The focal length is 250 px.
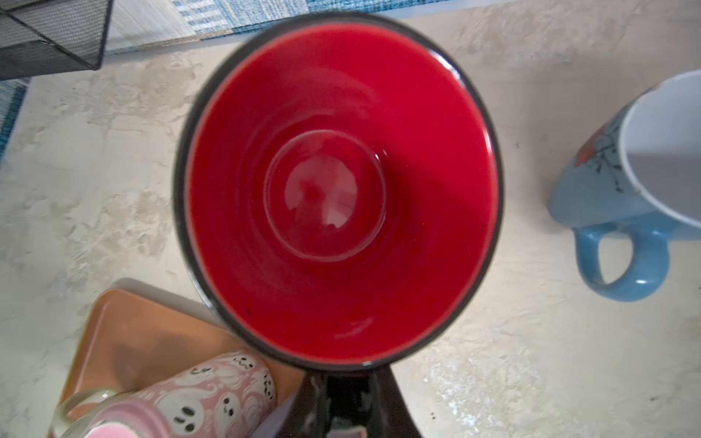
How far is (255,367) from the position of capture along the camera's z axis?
23.9 centimetres

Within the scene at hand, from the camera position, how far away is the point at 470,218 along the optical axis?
0.079 m

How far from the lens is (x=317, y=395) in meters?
0.066

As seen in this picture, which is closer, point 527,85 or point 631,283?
point 631,283

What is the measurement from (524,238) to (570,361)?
9.6 cm

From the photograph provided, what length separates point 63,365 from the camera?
32.3cm

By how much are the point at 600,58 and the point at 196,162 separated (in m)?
0.357

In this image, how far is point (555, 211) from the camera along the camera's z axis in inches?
8.24

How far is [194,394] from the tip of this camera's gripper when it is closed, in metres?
0.153

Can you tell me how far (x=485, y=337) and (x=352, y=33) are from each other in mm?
241

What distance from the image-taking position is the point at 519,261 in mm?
221

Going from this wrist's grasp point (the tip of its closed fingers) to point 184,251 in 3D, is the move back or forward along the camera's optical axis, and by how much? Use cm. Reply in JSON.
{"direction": "back", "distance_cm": 3.4}

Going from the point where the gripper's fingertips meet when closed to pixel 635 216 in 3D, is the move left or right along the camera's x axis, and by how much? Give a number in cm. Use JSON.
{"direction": "right", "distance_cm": 16.0}

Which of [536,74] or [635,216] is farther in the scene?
[536,74]

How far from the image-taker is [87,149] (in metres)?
0.397

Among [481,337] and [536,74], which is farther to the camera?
[536,74]

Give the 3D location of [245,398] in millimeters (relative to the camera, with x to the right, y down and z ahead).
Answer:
(-84, 143, 207)

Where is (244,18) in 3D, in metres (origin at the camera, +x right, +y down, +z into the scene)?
(-0.153, -0.275, 0.368)

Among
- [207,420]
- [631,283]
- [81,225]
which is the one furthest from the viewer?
[81,225]

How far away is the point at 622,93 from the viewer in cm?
22.7

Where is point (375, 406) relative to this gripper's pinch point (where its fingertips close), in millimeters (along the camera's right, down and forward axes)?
(8, -6, -33)

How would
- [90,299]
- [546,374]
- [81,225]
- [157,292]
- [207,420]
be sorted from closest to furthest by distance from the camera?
[207,420] → [546,374] → [157,292] → [90,299] → [81,225]

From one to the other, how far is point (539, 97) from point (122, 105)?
0.575 meters

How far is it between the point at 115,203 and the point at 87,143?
13.1 cm

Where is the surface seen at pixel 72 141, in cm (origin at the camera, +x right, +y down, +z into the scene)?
(-45.7, -11.6, 41.0)

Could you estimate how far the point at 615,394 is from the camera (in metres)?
0.189
